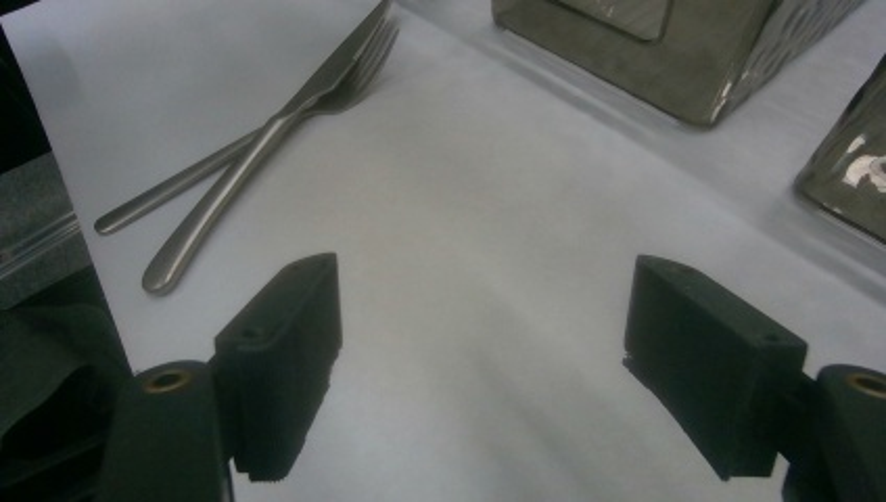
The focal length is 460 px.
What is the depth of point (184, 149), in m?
0.259
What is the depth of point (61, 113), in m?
0.294
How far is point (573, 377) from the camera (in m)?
0.162
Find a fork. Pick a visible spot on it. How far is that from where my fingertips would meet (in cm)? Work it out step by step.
Where the fingertips would meet: pixel (478, 277), depth ≈ 11.2 cm
Fork: pixel (308, 105), depth ≈ 25.0 cm
Forward = object depth - fingertip depth = 25.0 - 11.2 = 13.8 cm
Right of the fingertips ≈ -8.3 cm
Down from the fingertips ≈ -8.7 cm
Total distance = √(forward² + right² + down²) = √(13.8² + (-8.3)² + (-8.7)²) = 18.3 cm
